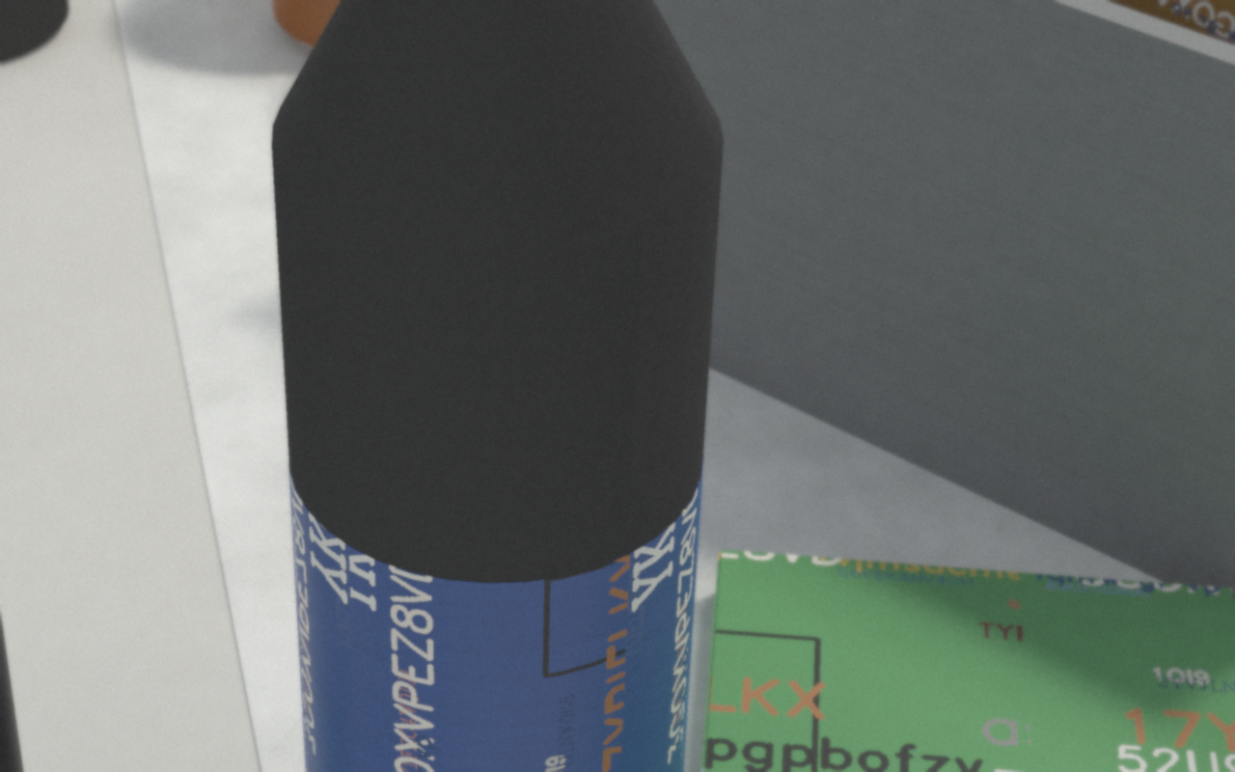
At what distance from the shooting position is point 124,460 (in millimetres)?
789

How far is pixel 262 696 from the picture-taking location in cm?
70.3

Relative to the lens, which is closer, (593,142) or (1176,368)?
(593,142)

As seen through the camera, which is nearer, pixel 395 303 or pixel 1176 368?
pixel 395 303

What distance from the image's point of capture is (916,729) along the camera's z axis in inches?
26.64

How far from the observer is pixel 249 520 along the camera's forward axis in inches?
30.14

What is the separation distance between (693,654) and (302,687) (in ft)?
0.595

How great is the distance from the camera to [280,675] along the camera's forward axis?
0.710 meters

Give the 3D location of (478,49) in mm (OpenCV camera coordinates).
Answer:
(-25, -60, 456)

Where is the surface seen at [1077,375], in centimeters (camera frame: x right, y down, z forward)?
(13.4, -0.3, 74.1)

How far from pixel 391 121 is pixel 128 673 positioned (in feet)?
0.970

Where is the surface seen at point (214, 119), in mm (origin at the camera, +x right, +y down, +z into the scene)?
(-152, -101, 961)

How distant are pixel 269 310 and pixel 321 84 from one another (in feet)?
1.274

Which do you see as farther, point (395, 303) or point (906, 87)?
point (906, 87)

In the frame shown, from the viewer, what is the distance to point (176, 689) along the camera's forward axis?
0.706 metres

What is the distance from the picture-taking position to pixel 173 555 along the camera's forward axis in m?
0.753

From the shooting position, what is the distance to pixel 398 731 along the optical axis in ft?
1.755

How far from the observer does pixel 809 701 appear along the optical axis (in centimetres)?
68.4

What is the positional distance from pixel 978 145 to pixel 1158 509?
0.392ft

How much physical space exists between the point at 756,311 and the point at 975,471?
0.287 feet

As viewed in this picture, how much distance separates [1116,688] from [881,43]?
19.4 centimetres
